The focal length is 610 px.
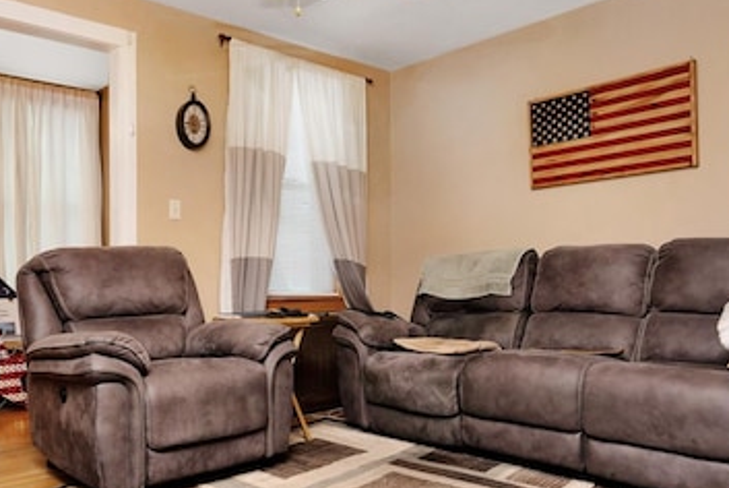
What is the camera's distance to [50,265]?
268 centimetres

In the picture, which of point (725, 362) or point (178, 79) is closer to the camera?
point (725, 362)

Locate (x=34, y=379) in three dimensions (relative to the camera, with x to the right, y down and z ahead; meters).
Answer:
(-1.47, 0.60, 2.51)

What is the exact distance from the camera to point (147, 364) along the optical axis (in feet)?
7.39

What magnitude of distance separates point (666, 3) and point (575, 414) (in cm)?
244

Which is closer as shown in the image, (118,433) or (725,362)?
(118,433)

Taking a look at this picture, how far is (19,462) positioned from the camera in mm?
2655

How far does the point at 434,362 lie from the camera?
3.09 metres

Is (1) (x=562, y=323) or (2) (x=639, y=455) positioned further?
(1) (x=562, y=323)

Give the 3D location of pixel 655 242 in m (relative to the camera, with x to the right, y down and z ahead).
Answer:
(1.64, 0.01, 3.69)

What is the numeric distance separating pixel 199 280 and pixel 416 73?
243 centimetres

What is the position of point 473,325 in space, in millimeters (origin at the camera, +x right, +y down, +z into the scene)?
(629, 492, 3654)

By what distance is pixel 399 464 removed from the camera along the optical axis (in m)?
2.77

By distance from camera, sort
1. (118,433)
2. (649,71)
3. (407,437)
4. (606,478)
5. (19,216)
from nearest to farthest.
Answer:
1. (118,433)
2. (606,478)
3. (407,437)
4. (649,71)
5. (19,216)

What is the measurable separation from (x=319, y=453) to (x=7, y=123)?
3.86m

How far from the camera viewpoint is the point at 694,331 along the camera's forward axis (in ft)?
9.78

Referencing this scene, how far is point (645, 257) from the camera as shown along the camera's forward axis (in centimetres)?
333

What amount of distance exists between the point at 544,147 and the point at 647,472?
227 centimetres

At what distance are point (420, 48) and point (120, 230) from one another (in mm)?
2556

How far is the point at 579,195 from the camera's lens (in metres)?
4.00

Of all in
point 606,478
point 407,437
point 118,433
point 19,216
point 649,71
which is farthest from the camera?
point 19,216

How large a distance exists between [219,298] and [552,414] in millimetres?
2128

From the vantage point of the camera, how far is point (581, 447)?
103 inches
